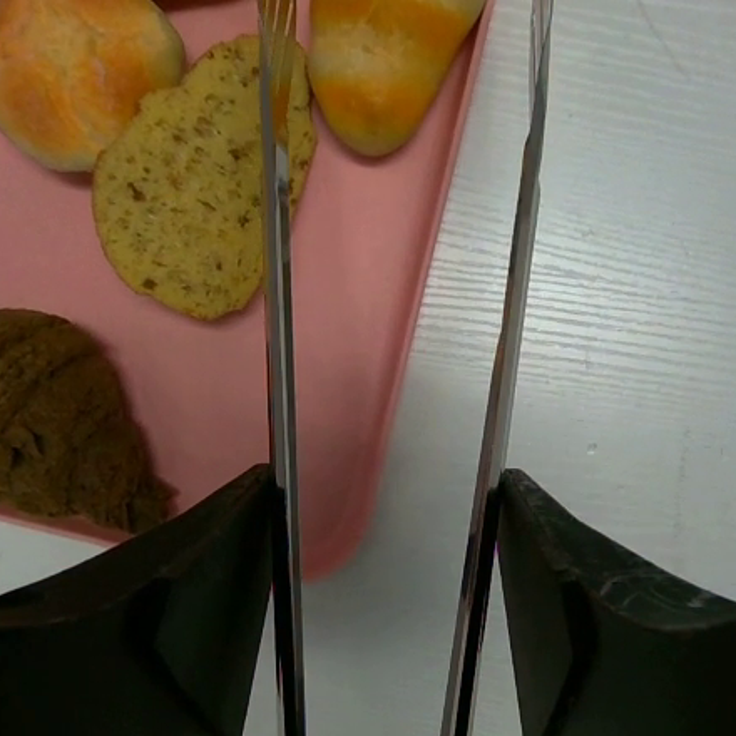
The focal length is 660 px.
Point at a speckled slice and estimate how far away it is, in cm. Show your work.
Pixel: (198, 184)
Edges: (94, 178), (261, 178)
Apparent span = 261 − 94 = 167 px
Physical span ≈ 5.3 cm
Distance = focal length × physical span ÷ apparent span = 660 × 5.3 ÷ 167 = 20.9 cm
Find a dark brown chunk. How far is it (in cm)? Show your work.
Pixel: (20, 410)
Edges: (14, 508), (44, 313)
Apparent span = √((44 − 14)² + (508 − 313)²) = 197 px
Physical span ≈ 6.7 cm
Distance = focal length × physical span ÷ apparent span = 660 × 6.7 ÷ 197 = 22.4 cm
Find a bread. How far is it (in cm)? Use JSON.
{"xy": [385, 59], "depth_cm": 21.1}
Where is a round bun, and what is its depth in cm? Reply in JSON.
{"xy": [72, 67], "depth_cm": 20.3}
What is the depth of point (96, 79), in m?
0.204
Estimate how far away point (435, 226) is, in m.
0.241
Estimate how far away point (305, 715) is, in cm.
26.4
